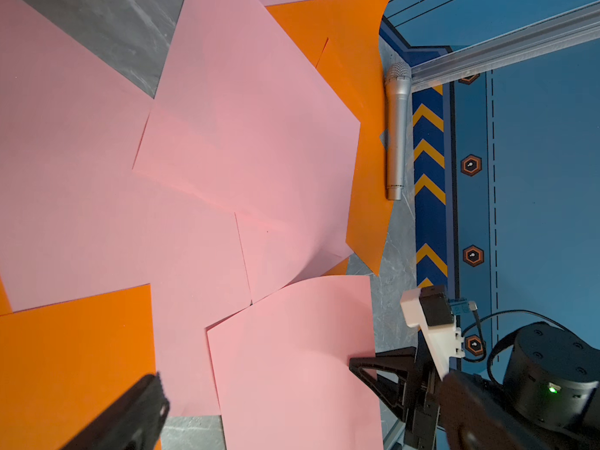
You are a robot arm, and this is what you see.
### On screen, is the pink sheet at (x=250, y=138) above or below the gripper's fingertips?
Above

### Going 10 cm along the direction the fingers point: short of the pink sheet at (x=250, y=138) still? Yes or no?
Yes

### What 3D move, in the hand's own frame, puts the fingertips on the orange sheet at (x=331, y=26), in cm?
Right by 4.0 cm; up by 13.7 cm; forward by 42.4 cm

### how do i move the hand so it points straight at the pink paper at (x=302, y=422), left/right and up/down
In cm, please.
Left by 0.1 cm; down by 27.2 cm

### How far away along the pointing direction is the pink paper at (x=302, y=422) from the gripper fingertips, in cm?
Approx. 15.1 cm

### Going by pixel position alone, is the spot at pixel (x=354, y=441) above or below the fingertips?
Below

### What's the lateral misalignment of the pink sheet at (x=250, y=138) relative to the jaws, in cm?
Left by 5.4 cm

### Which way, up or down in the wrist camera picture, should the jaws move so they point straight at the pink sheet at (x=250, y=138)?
Up

